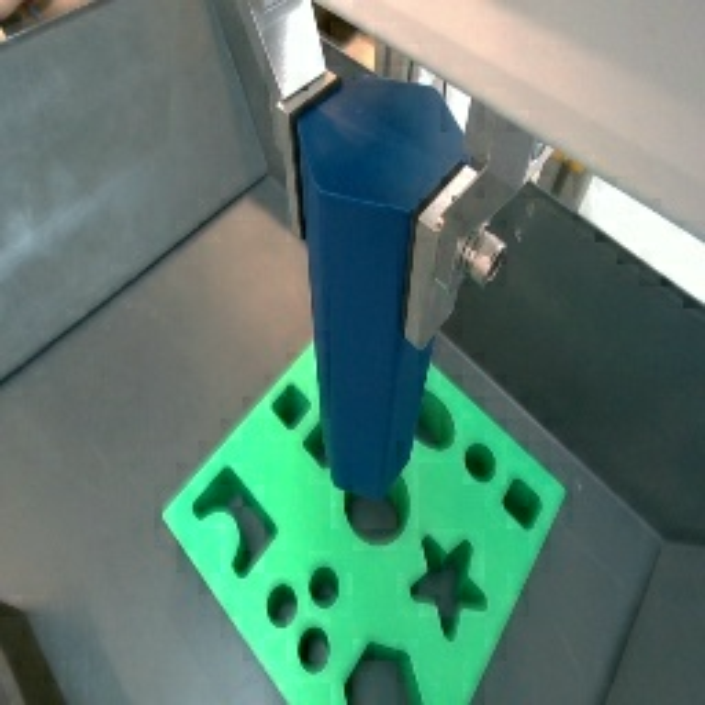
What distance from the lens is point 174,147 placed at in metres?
0.485

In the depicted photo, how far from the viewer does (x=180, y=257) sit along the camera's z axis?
1.622 ft

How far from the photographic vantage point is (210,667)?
32.1cm

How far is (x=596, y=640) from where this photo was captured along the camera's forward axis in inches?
13.33

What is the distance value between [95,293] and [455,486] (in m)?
0.394

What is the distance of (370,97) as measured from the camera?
13.9 cm

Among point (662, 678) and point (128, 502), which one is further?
point (128, 502)

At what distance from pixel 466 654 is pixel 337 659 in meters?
0.087

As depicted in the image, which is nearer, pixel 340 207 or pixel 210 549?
pixel 340 207

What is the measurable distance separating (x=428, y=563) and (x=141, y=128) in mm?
439

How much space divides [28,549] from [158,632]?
126 mm

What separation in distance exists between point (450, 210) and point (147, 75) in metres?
0.461

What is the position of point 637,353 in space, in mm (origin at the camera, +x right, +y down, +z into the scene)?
(216, 1, 315)

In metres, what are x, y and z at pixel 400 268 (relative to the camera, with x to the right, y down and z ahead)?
(0.016, -0.018, 0.126)

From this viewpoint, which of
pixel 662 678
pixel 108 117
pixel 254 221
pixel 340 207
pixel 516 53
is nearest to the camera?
pixel 516 53

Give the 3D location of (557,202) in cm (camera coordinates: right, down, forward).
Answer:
(15.4, -8.1, 30.8)

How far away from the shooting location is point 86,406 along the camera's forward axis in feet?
1.346

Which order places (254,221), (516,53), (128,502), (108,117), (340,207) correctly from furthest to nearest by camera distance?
(254,221) → (108,117) → (128,502) → (340,207) → (516,53)

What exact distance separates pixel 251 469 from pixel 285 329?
147 mm

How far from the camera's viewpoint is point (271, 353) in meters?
0.442

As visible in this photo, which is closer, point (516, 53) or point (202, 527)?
point (516, 53)

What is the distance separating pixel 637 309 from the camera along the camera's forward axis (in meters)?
0.299

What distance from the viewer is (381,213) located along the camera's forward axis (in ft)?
0.383
